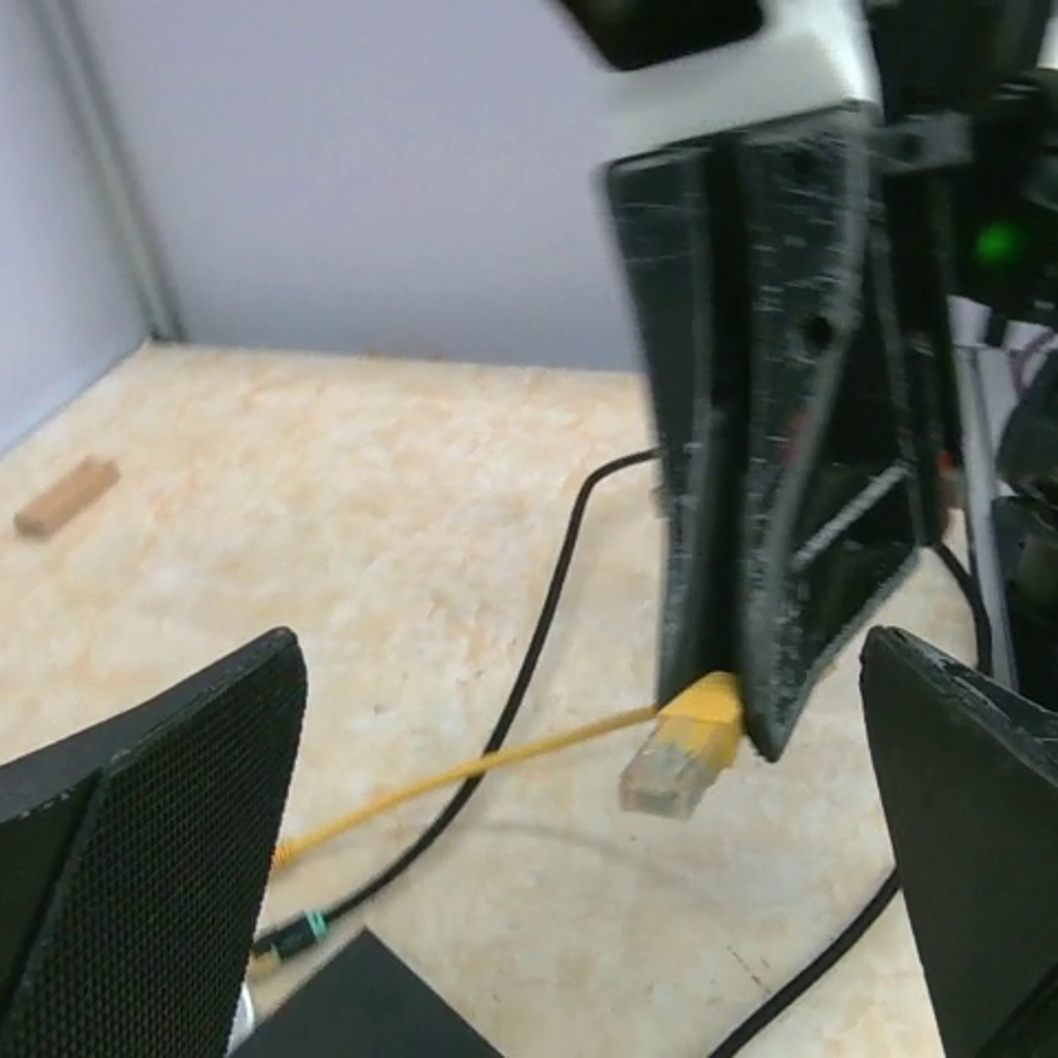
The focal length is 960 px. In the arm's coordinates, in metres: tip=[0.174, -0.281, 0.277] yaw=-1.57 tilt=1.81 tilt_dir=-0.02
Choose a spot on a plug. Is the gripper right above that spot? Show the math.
Plug: pixel (688, 750)
Spot straight below the gripper: below the image
Error right in the image: about 0.016 m
Error up in the image: about -0.005 m, after correcting for the viewing angle (in raw pixels, the point is above the landing spot)
Image right, in the arm's axes = (cos(yaw), sin(yaw)) = (cos(-1.57), sin(-1.57)) = (0.001, -1.000)
Image up, in the arm's axes = (-sin(yaw), cos(yaw)) = (1.000, 0.001)
Move = error right * image right + error up * image up = 0.016 * (0.001, -1.000) + (-0.005) * (1.000, 0.001) = (-0.005, -0.016) m
Target = tip + move = (0.174, -0.281) + (-0.005, -0.016) = (0.169, -0.297) m
Distance to move = sqrt((-0.005)^2 + (-0.016)^2) = 0.017 m
Lined up (within 0.02 m)? 0.017 < 0.02, so yes
